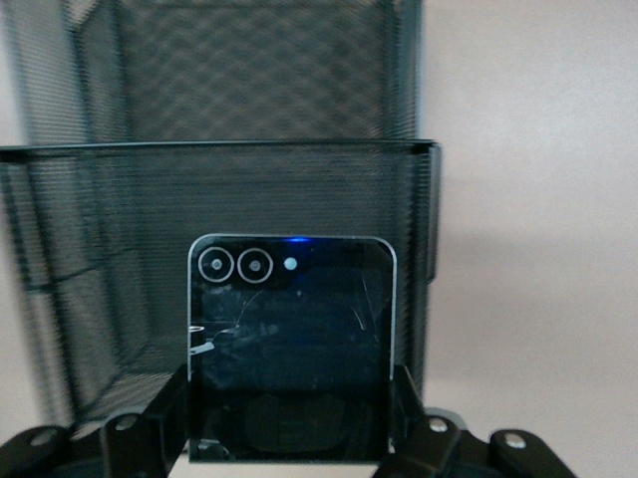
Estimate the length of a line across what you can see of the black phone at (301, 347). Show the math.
Real span: about 7.4 cm
Endpoints: (188, 347), (391, 348)
Apparent span = sqrt((391 - 188)^2 + (348 - 347)^2) = 203 px
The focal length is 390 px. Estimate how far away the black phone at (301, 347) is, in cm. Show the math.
Distance = focal length * real span / apparent span = 390 * 7.4 / 203 = 14.2 cm
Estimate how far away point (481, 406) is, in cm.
42.2
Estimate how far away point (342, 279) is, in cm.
14.0
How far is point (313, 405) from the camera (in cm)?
14.0
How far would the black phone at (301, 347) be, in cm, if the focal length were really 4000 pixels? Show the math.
Distance = focal length * real span / apparent span = 4000 * 7.4 / 203 = 145.8 cm
